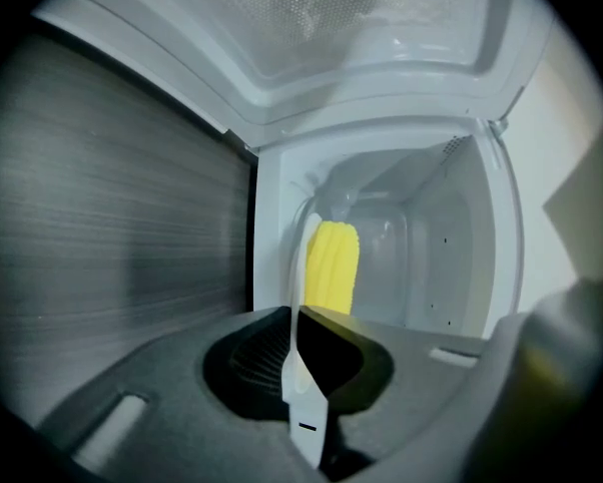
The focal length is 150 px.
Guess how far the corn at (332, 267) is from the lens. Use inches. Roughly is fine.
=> 5
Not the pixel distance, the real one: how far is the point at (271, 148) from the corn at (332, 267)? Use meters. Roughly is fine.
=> 0.13
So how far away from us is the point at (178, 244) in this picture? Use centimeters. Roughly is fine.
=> 9
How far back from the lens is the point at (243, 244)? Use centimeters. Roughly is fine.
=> 16
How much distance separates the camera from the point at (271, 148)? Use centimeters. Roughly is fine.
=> 14
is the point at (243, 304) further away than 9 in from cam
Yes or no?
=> No
